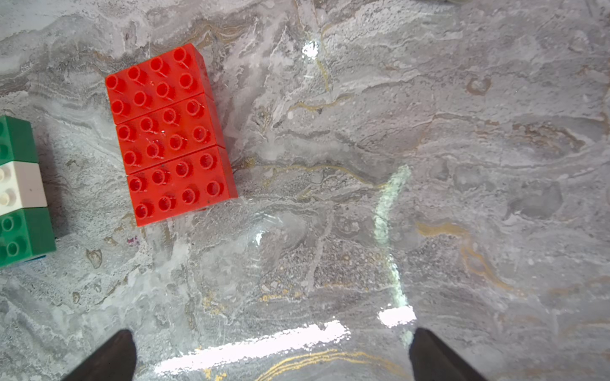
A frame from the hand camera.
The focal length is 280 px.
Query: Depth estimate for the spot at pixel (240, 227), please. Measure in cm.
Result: 20.6 centimetres.
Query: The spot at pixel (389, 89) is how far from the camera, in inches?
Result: 8.1 inches.
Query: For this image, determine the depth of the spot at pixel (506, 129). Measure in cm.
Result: 20.3 centimetres.
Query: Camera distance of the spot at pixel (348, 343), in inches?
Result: 8.0 inches.
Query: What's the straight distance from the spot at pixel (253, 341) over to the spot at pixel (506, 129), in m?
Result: 0.217 metres.
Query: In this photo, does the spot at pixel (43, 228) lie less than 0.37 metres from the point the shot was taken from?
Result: Yes.
